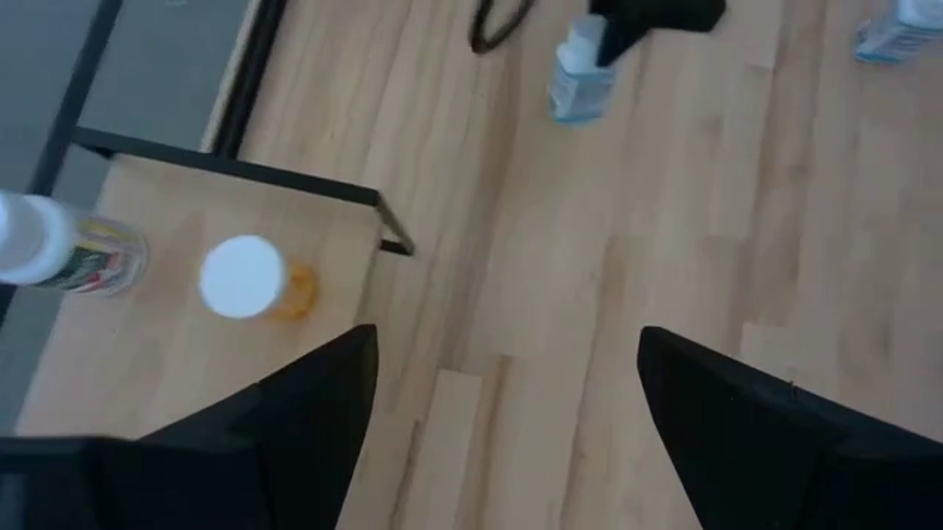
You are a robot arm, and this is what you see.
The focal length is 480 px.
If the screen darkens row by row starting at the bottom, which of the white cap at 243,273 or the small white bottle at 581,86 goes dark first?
the white cap
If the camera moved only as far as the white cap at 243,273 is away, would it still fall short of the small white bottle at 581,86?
yes
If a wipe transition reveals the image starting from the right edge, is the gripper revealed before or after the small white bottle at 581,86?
after
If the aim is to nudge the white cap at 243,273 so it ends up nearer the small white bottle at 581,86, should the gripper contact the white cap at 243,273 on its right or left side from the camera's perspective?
left
